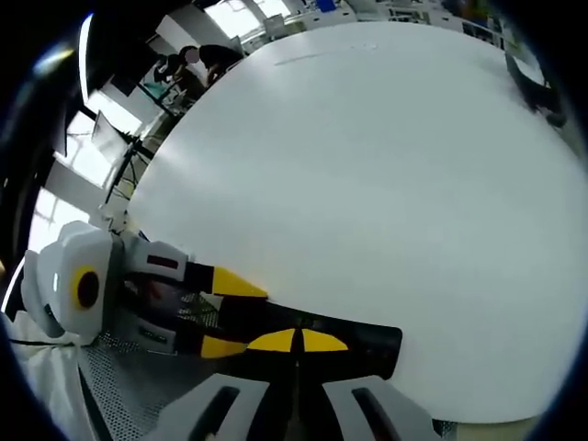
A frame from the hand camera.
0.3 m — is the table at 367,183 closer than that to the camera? Yes
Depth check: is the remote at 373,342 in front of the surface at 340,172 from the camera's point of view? Yes
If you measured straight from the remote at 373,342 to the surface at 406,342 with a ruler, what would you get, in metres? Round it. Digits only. 0.03
